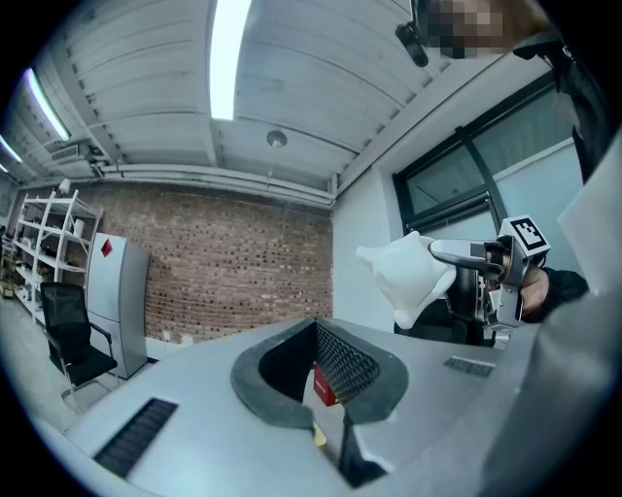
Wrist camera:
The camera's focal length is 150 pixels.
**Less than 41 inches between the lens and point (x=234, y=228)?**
Nope.

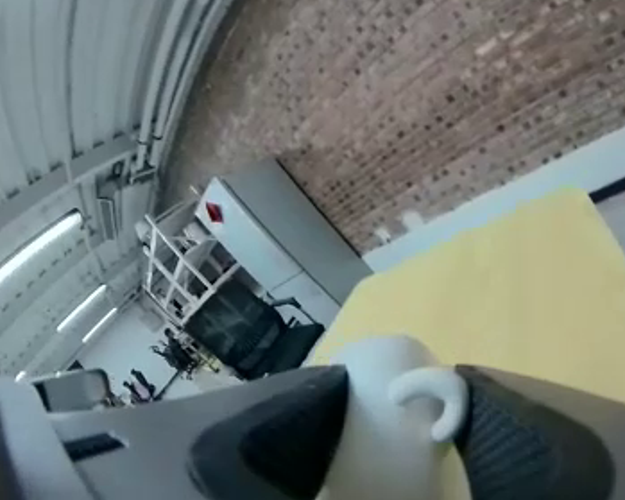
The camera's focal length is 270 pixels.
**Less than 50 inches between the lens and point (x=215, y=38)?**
Nope.

